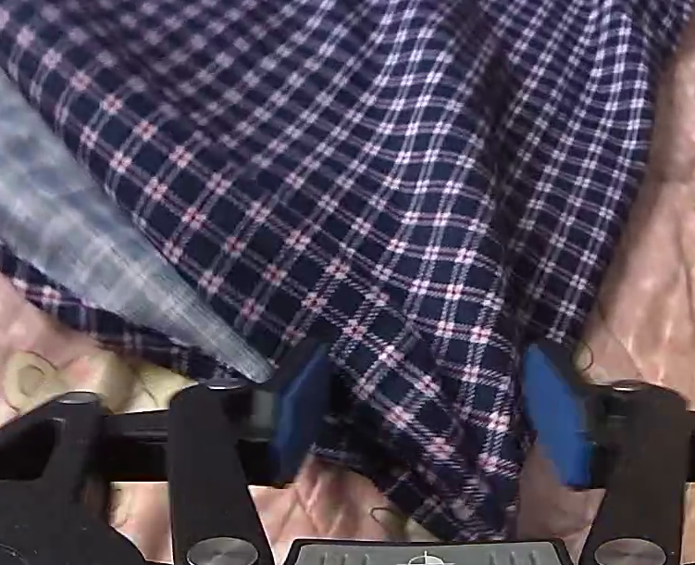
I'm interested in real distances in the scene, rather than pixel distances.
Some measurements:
The segment joining point 452,507 and point 538,190 has a length of 11.8 cm.
Between point 254,136 and point 452,507, the one closer to the camera is point 452,507.
The actual distance between point 278,218 and point 254,136 is close to 3.4 cm.
